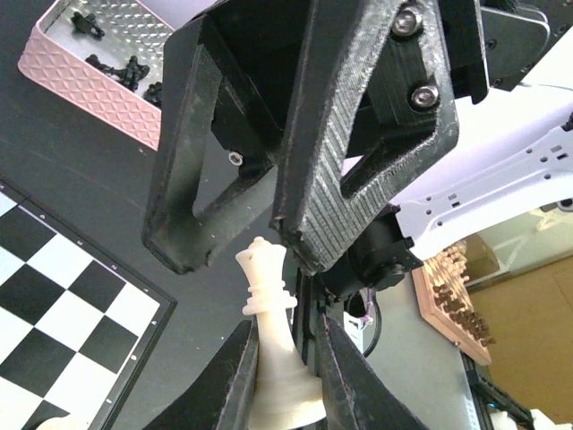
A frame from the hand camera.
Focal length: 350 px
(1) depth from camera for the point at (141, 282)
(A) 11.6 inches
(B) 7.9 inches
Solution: (A) 11.6 inches
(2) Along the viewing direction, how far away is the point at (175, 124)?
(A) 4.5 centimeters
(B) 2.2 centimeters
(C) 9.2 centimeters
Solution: (C) 9.2 centimeters
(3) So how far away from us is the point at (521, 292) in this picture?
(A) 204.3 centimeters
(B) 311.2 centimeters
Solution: (B) 311.2 centimeters
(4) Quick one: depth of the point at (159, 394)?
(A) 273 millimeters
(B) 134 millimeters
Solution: (A) 273 millimeters
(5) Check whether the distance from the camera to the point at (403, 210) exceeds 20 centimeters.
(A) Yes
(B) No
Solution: (A) Yes
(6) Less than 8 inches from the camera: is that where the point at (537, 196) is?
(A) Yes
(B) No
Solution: (B) No
